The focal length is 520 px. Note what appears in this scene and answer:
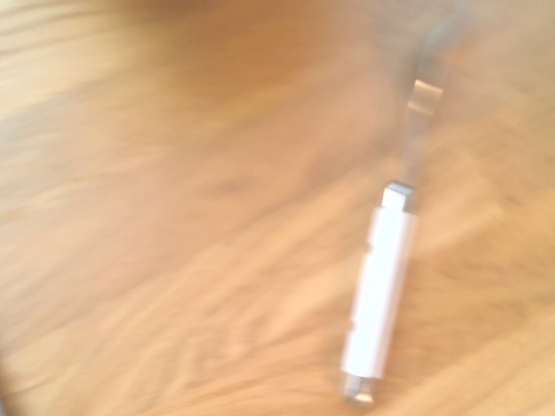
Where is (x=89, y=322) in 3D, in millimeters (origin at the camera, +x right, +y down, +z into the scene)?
(-82, 49, 230)

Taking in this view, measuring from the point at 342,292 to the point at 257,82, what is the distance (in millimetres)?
107

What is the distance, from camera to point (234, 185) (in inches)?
9.56

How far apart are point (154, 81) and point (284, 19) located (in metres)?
0.069

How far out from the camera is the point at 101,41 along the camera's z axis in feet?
0.816

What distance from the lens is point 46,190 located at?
238 millimetres

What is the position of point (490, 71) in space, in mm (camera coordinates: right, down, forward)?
(104, -68, 259)

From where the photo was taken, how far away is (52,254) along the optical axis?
23.4 cm

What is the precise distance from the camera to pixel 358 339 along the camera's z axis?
0.237 metres

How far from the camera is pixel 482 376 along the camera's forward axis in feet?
0.783

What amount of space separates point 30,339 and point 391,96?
0.197m

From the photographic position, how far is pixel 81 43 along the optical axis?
24.8 centimetres

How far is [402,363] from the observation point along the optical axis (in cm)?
23.7

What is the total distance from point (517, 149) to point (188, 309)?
0.566ft

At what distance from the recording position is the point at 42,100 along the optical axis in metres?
0.243

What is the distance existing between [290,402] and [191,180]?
0.108 meters

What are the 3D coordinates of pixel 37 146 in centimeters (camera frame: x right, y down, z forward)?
(-10.9, -2.8, 24.0)

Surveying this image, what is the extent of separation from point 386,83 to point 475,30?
0.053 metres
